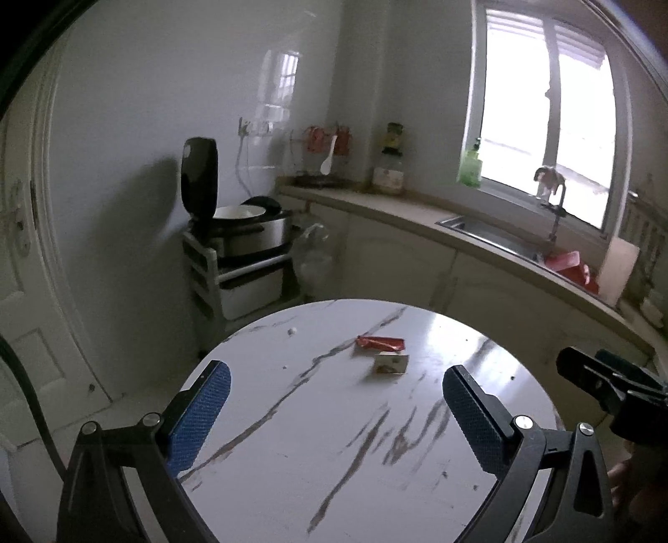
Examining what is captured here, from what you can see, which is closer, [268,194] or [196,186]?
[196,186]

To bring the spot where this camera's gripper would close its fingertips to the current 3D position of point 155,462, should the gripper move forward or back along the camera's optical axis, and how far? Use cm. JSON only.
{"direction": "back", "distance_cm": 8.5}

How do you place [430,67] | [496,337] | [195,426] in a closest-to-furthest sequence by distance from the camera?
[195,426], [496,337], [430,67]

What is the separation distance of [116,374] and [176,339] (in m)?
0.391

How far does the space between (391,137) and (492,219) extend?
69.7 cm

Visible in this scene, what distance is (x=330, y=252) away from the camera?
114.7cm

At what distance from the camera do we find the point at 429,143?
1.235 meters

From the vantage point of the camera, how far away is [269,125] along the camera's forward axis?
1104 mm

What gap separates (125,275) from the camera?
34.09 inches

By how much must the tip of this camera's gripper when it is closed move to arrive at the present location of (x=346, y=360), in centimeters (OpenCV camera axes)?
(2.1, 7.3, 25.5)

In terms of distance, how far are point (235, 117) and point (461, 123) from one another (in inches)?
44.08

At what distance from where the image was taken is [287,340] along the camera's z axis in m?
0.409

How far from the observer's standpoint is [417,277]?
91.0cm

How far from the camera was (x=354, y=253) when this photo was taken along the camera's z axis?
1.067 meters

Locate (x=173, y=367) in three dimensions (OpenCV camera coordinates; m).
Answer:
(-0.835, 0.422, 1.186)

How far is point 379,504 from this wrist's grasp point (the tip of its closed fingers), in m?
0.195

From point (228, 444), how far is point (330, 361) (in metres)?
0.190

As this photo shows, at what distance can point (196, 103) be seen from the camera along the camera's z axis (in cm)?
80.0

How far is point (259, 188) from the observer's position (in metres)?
1.217

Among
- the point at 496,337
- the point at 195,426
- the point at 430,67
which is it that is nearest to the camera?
the point at 195,426

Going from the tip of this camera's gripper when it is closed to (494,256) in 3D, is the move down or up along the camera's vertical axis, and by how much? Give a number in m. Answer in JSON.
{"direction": "up", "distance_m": 0.128}

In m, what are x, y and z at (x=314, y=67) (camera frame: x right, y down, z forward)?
(-0.098, -1.213, 1.107)

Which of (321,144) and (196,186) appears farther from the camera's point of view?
(321,144)

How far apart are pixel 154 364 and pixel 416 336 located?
1259 millimetres

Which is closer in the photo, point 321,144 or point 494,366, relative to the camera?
point 494,366

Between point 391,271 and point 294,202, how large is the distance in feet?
1.911

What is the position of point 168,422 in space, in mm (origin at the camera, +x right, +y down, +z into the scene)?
(-50, 41, 63)
